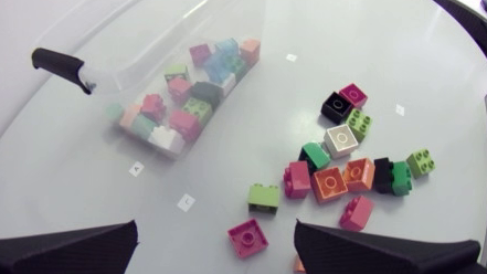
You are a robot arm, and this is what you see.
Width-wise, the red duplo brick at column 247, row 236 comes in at 3.5 cm.
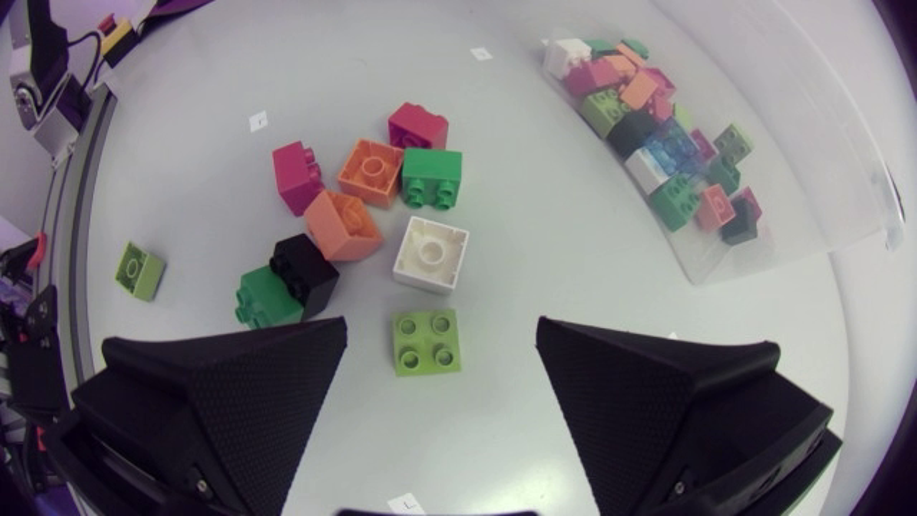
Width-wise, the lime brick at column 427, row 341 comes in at 3.1 cm.
